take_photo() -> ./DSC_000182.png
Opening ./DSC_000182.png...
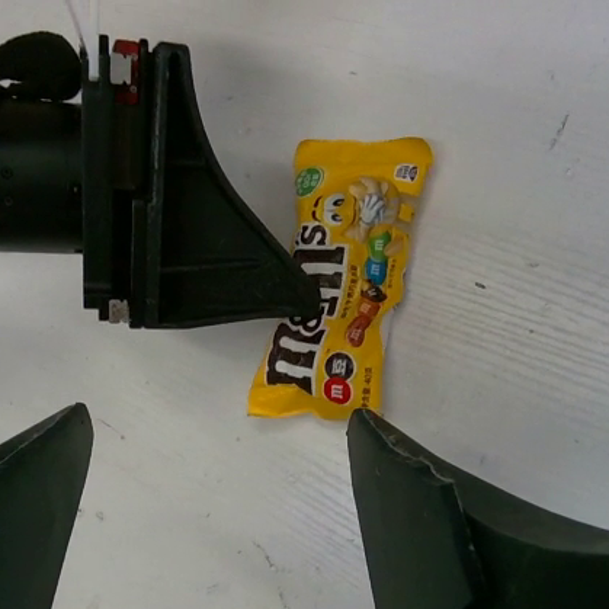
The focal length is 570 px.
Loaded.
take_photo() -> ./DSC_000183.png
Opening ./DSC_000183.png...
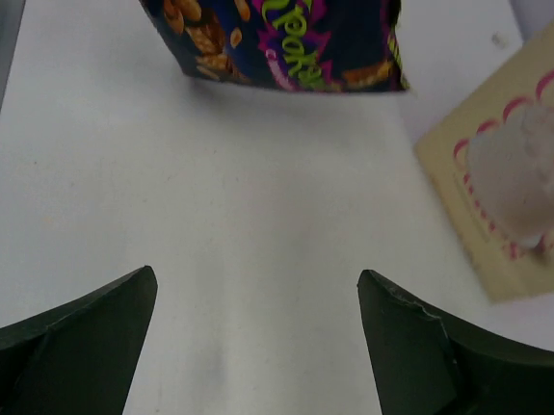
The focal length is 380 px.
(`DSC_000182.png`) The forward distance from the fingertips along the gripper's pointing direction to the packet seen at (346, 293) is 9.8 centimeters.
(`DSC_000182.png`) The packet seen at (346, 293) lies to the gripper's right.
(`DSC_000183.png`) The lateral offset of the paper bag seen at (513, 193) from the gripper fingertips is 23.2 centimeters right.
